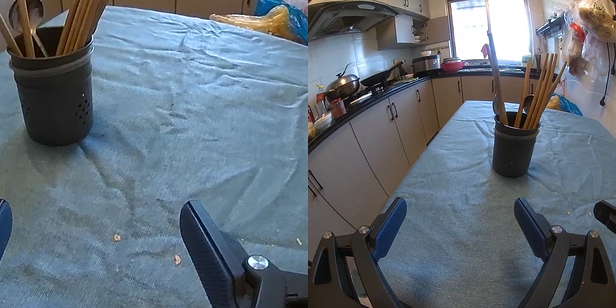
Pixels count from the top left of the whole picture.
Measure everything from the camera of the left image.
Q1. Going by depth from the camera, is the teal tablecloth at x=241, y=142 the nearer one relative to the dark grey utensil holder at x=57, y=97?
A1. No

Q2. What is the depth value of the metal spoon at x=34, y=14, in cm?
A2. Approx. 24 centimetres

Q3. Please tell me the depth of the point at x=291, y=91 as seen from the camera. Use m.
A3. Approx. 0.40 metres

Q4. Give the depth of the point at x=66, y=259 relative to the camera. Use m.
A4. Approx. 0.20 metres

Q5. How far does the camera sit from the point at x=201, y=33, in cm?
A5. Approx. 52 centimetres

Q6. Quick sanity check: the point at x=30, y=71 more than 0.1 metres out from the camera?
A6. Yes

